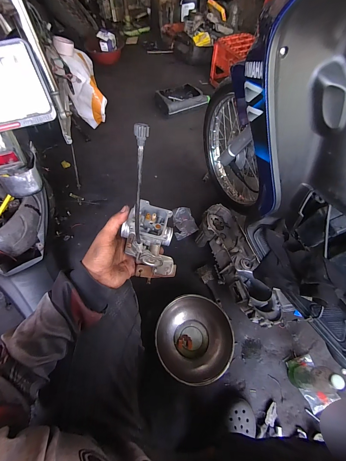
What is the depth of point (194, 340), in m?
0.696
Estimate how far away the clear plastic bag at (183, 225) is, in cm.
99.8
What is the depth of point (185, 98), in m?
1.388
